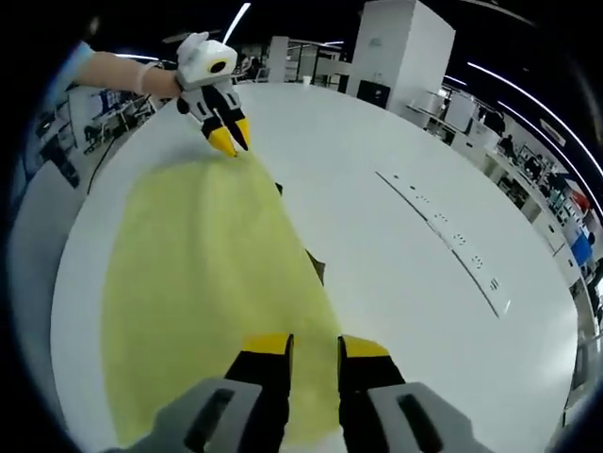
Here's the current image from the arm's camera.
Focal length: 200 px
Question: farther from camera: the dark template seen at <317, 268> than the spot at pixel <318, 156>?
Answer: No

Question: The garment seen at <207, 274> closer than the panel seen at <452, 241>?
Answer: Yes

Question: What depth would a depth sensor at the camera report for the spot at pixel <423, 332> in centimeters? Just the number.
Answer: 13.8

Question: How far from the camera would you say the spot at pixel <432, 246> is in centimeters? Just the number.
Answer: 20.8

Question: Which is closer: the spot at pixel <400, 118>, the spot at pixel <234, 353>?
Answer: spot at pixel <234, 353>

